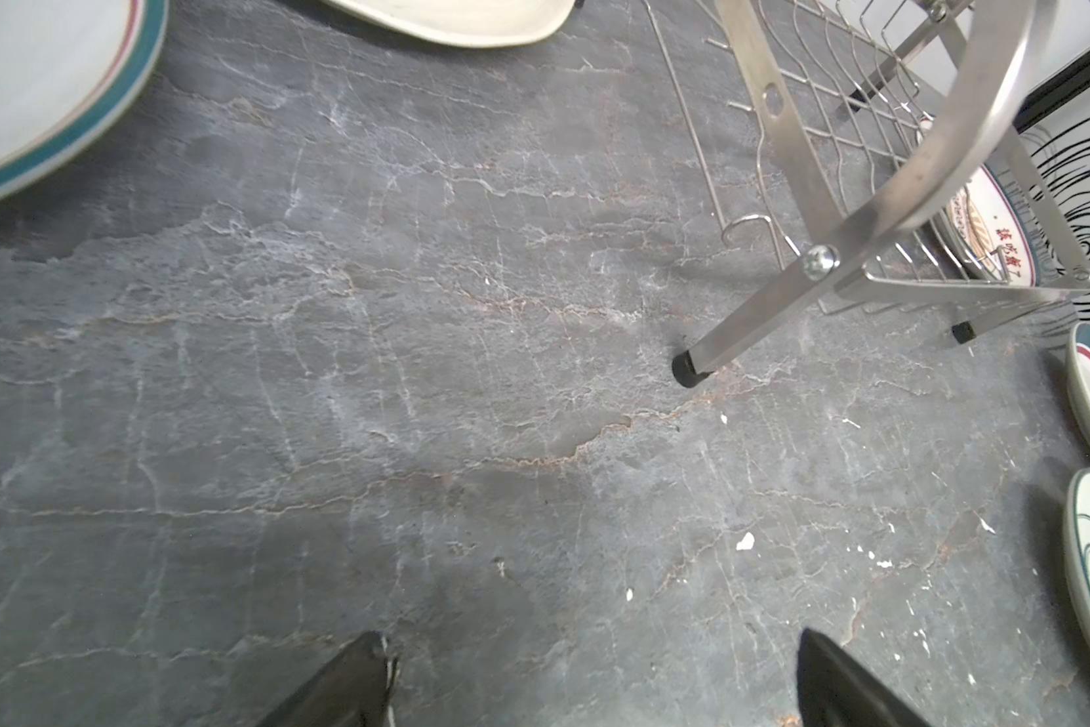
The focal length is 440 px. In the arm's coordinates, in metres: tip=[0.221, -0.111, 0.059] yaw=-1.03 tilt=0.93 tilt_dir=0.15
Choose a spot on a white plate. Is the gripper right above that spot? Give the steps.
White plate: at (71, 86)
Spot straight below the gripper: (510, 632)
Gap right in the image ≈ -0.133 m
Gap up in the image ≈ 0.130 m
Image right, in the arm's axes = (cos(yaw), sin(yaw)) = (cos(-1.03), sin(-1.03)) = (0.515, -0.857)
Image up, in the arm's axes = (-sin(yaw), cos(yaw)) = (0.857, 0.515)
Move = gap right × image right + gap up × image up = -0.133 × (0.515, -0.857) + 0.130 × (0.857, 0.515) = (0.043, 0.181) m
Target = tip + move = (0.221, -0.111) + (0.043, 0.181) = (0.264, 0.070) m
Distance to move = √(0.043² + 0.181²) = 0.186 m
Lined up (within 0.02 m)? 0.186 ≥ 0.02, so no
